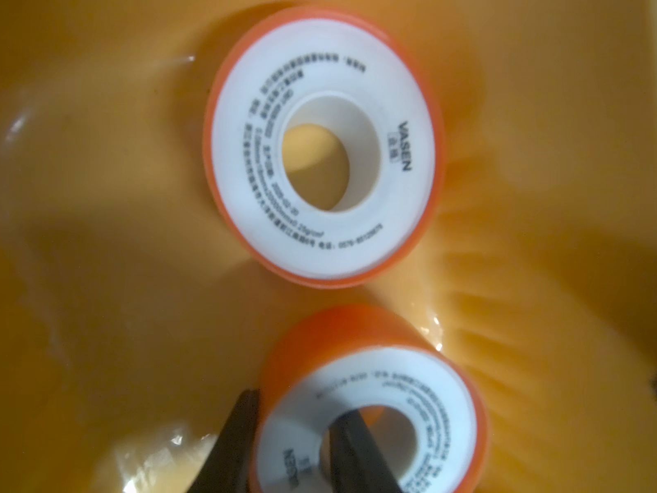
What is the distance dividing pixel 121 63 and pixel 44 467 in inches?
4.37

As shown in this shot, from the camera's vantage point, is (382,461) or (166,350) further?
(166,350)

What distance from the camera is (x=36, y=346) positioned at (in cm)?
7.3

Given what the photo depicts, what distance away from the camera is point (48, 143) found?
73 millimetres

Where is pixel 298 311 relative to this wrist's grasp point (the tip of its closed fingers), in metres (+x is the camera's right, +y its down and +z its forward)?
(-0.002, -0.028, 0.007)

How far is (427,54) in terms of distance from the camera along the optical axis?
8.5cm

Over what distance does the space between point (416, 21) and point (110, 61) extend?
8.8 cm

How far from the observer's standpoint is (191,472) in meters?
0.093

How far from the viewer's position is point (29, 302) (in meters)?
0.073

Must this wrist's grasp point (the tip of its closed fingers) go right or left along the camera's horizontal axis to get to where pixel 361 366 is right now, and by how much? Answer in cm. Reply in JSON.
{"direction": "right", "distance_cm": 1.8}

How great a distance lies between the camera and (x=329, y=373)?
70 mm

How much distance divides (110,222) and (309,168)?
0.067 meters

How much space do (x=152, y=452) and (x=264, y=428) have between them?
0.177 feet

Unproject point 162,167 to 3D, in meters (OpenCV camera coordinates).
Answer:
(-0.053, -0.024, 0.083)

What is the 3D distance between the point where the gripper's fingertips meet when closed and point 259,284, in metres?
0.041

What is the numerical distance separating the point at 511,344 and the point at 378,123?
0.268 ft

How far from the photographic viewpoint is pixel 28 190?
2.86 inches

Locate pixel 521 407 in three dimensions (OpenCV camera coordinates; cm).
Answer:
(6.6, 5.2, 10.3)

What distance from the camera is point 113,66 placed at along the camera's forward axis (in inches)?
2.94

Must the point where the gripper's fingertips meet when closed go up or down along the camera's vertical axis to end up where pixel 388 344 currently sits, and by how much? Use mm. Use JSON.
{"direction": "up", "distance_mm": 27}

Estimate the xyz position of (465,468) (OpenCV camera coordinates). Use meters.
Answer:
(0.038, 0.059, 0.083)

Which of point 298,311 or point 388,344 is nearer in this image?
point 388,344

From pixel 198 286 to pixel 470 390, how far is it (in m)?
0.087

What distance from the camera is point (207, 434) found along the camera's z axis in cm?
9.5
